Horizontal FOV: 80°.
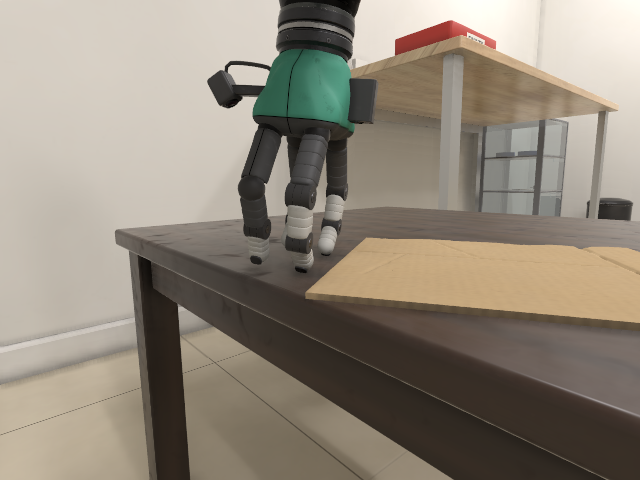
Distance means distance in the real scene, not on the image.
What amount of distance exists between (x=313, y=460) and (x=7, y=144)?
1067mm

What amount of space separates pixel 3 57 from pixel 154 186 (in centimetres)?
47.3

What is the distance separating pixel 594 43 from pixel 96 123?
3182mm

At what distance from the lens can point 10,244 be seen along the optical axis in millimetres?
1013

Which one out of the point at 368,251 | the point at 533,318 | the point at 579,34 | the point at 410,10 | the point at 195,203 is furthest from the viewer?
the point at 579,34

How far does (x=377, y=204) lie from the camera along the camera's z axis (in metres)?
1.945

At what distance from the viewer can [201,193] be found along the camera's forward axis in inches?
52.64

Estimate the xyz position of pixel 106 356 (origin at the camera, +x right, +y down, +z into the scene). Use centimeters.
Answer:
(-65.7, 35.9, 117.8)

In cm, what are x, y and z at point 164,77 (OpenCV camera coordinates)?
(-49.4, -51.6, 121.6)

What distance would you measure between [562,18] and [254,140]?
11.420 ft

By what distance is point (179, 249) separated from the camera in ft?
1.317

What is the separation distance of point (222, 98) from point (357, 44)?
162.9 centimetres

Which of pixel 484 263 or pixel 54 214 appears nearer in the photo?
pixel 484 263

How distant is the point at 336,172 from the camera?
1.129ft

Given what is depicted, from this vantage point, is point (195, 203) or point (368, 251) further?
point (195, 203)

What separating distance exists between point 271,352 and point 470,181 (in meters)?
2.472

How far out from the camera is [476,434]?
0.186 meters

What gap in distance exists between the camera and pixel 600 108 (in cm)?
183.0

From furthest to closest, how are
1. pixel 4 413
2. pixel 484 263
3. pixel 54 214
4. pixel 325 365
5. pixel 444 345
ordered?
1. pixel 54 214
2. pixel 4 413
3. pixel 484 263
4. pixel 325 365
5. pixel 444 345

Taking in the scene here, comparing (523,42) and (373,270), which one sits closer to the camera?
(373,270)

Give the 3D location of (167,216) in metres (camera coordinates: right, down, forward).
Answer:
(-0.506, -0.078, 1.270)

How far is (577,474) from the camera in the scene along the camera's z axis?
0.153 metres

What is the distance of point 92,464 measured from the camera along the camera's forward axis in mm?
729
